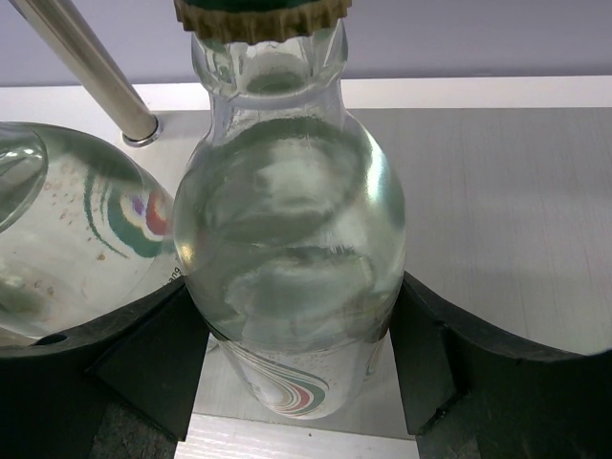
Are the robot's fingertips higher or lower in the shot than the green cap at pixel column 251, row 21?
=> Lower.
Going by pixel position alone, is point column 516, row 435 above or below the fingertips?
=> Below.
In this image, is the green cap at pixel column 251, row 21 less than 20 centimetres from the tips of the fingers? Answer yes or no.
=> Yes.
